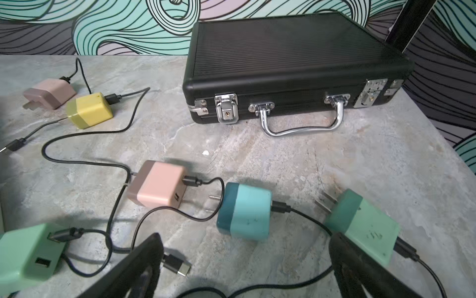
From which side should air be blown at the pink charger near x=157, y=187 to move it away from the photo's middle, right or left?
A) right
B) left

A) right

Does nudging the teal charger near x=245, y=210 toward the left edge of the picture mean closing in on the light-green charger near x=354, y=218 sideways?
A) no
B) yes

A) no

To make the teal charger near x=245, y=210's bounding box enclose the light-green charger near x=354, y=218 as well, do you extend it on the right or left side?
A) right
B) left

A) right

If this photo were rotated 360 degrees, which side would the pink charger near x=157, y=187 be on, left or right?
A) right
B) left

B) left

